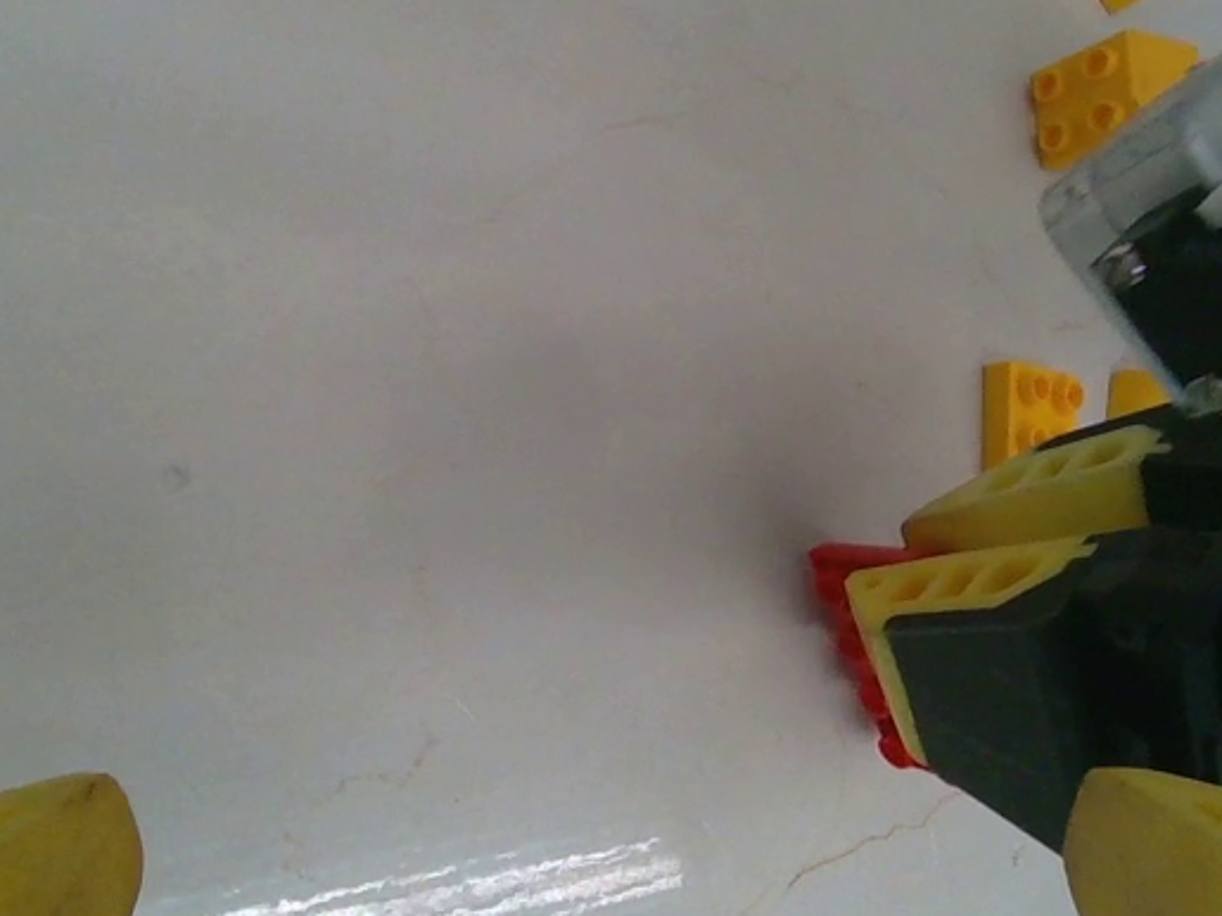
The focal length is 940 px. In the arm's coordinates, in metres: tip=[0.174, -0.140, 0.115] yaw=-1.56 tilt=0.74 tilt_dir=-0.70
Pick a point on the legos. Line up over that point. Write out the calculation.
Legos: pixel (1104, 96)
Spot straight below the gripper: (331, 694)
Offset right in the image ~ 0.219 m
Offset up in the image ~ 0.162 m
Image right, in the arm's axes = (cos(yaw), sin(yaw)) = (cos(-1.56), sin(-1.56)) = (0.011, -1.000)
Image up, in the arm's axes = (-sin(yaw), cos(yaw)) = (1.000, 0.011)
Move = offset right * image right + offset up * image up = 0.219 * (0.011, -1.000) + 0.162 * (1.000, 0.011) = (0.164, -0.217) m
New position = tip + move = (0.174, -0.140) + (0.164, -0.217) = (0.338, -0.357) m
Distance to move = sqrt(0.164**2 + (-0.217)**2) = 0.272 m
Lined up before moving (within 0.02 m)? 0.272 >= 0.02, so no
